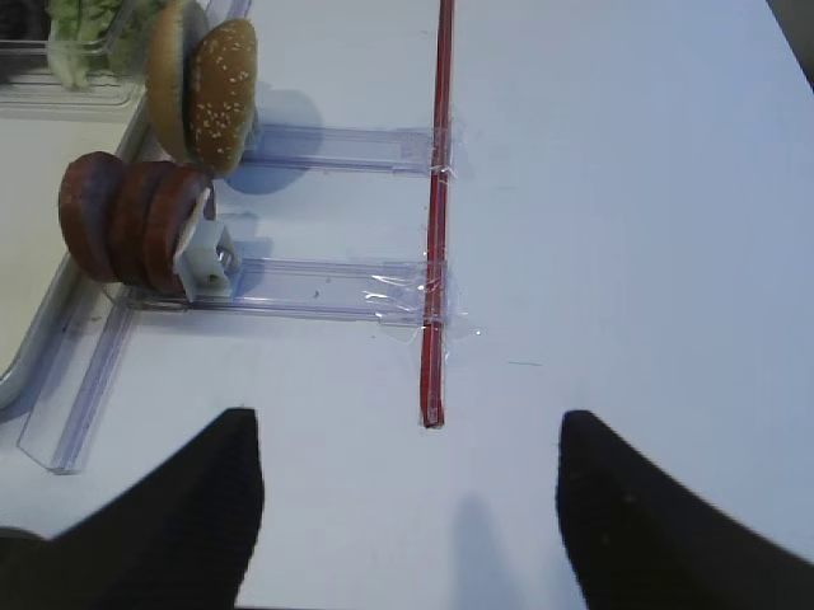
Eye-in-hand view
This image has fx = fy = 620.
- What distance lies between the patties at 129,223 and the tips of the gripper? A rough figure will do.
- 23 cm
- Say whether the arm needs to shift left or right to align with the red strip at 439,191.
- right
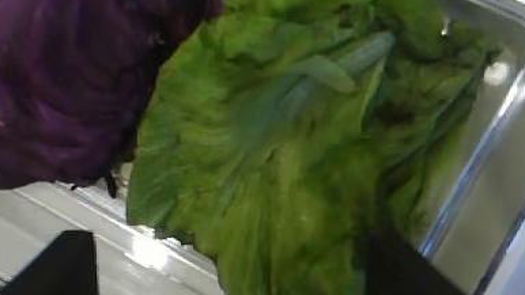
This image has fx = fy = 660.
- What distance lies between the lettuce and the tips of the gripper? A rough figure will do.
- 8 cm
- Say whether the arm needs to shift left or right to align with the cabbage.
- left
